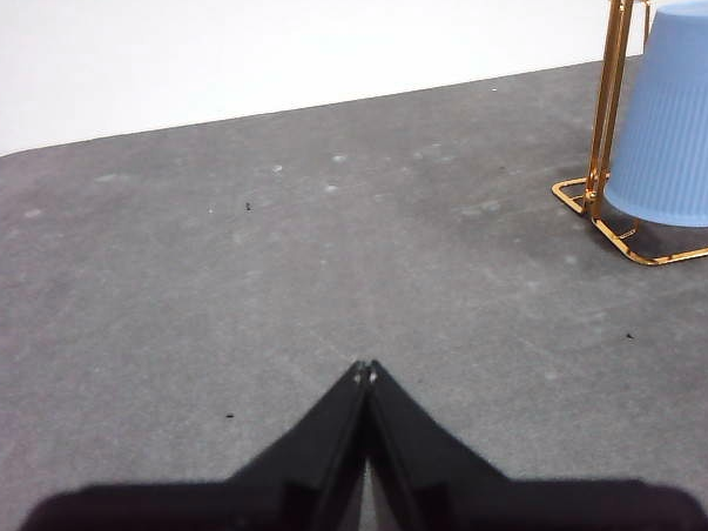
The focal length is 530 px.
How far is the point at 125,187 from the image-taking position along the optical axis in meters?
0.55

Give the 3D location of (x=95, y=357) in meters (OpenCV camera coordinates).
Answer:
(-0.159, 0.057, 0.333)

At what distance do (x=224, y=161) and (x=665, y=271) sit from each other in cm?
43.3

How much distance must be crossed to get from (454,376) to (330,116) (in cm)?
46.3

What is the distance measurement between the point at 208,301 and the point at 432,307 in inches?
6.03

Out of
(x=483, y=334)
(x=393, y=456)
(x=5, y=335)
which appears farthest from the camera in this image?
(x=5, y=335)

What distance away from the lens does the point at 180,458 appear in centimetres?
26.3

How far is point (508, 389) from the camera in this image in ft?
0.89

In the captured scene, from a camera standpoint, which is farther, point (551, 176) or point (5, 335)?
point (551, 176)

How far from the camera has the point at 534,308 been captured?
0.32 metres

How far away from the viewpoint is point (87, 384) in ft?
1.03

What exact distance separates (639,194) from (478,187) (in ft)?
0.54

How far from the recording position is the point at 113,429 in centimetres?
28.4

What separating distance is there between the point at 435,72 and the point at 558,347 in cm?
51.9

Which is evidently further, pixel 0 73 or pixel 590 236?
pixel 0 73

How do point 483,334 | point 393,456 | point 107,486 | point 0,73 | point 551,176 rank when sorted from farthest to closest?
point 0,73
point 551,176
point 483,334
point 393,456
point 107,486

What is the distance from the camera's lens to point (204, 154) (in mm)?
610

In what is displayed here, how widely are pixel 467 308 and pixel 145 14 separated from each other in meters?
0.54

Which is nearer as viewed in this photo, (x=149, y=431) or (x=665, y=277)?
(x=149, y=431)

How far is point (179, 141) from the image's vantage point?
655 mm

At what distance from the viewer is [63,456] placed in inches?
10.74

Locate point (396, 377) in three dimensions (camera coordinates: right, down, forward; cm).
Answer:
(2.3, 6.1, 28.8)

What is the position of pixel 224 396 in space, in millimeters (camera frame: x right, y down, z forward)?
(-71, 72, 293)
